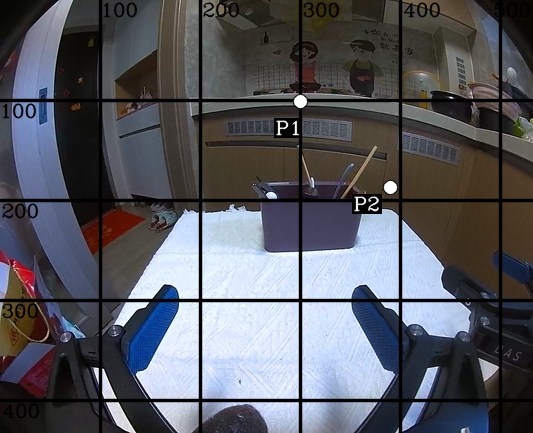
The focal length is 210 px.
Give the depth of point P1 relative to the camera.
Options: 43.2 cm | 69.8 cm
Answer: 69.8 cm
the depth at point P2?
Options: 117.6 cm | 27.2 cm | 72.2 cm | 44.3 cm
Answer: 72.2 cm
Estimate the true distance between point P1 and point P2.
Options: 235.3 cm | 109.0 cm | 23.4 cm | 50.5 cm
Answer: 50.5 cm
